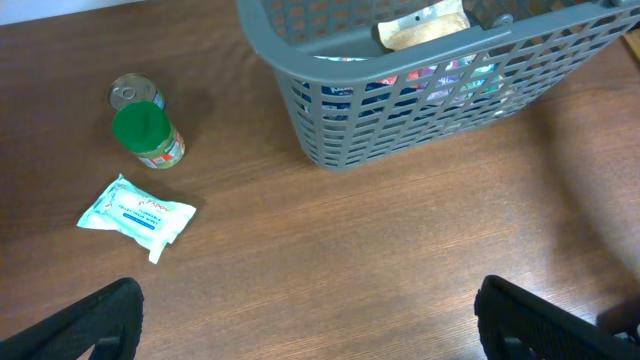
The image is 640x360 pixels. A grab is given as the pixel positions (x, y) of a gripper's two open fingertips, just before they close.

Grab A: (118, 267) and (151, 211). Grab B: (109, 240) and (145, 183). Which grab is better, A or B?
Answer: B

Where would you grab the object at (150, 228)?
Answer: [[126, 243], [160, 192]]

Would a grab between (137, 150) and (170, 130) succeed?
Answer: No

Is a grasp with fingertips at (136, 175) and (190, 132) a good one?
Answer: No

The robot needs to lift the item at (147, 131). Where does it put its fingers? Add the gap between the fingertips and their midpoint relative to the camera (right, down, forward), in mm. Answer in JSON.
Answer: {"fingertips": [[122, 154], [175, 115]], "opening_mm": 87, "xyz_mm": [-235, -63, 442]}

